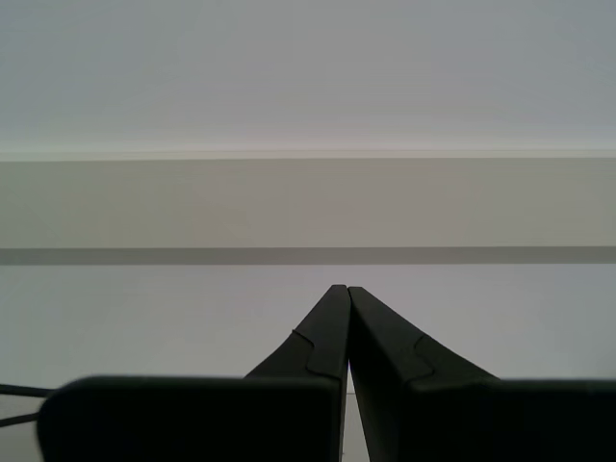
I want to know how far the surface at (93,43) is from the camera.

34.2 centimeters

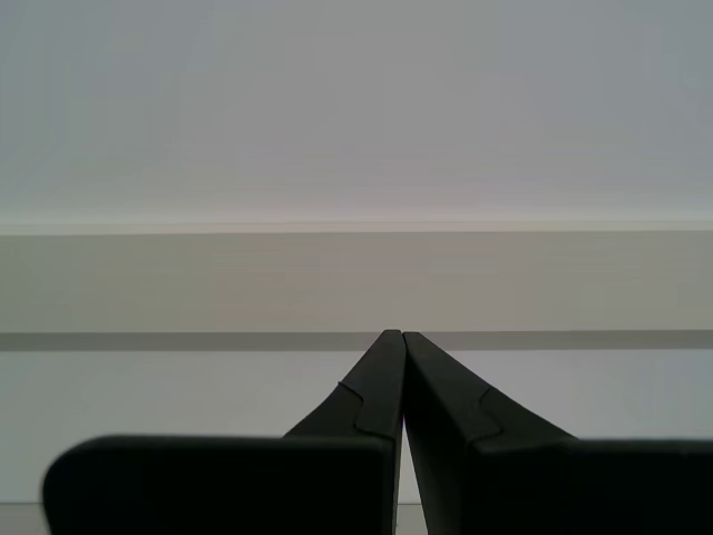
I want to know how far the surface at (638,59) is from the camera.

30.2 centimeters

